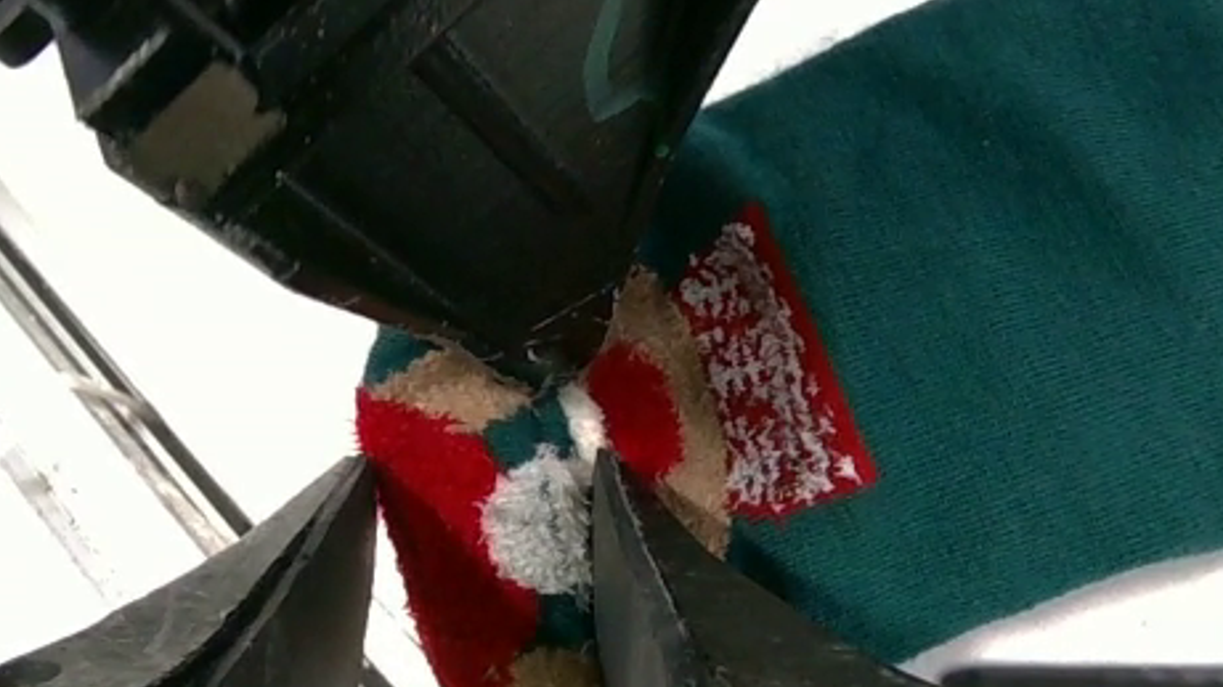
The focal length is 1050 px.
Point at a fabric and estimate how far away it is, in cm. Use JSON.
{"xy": [980, 327], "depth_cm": 13.6}
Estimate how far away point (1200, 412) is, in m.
0.131
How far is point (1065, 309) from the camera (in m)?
0.135
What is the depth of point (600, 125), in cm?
11.4
